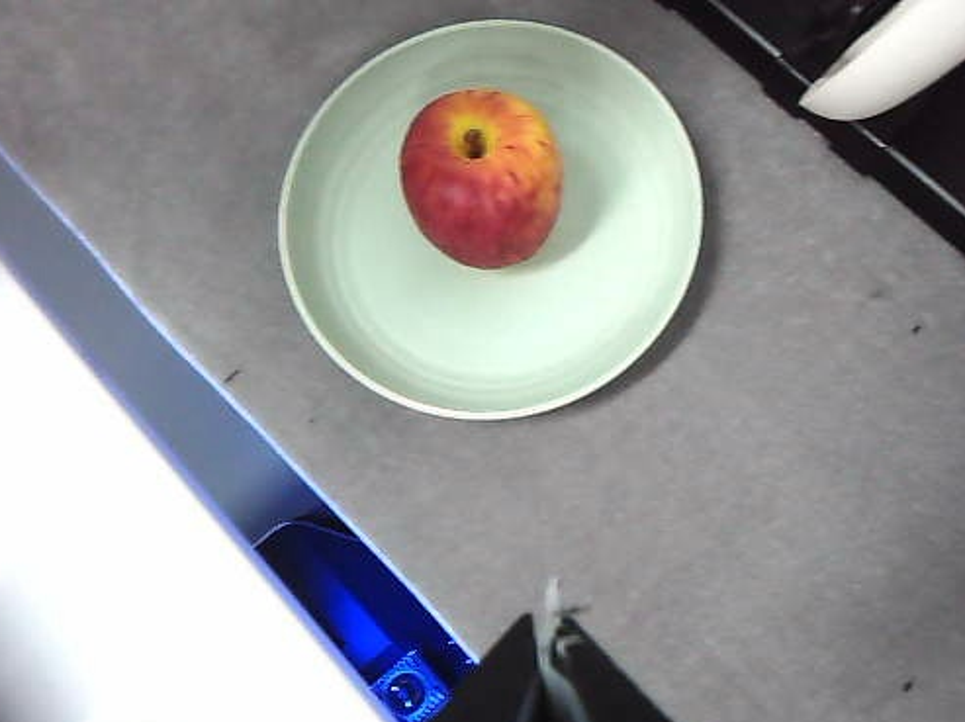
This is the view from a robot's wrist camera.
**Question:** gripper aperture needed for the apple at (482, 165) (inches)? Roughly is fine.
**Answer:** Approximately 3 in

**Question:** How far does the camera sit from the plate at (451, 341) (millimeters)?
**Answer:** Approximately 428 mm

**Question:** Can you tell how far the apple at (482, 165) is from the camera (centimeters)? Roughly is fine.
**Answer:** Approximately 37 cm

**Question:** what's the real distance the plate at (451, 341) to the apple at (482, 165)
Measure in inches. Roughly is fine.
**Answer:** Approximately 4 in

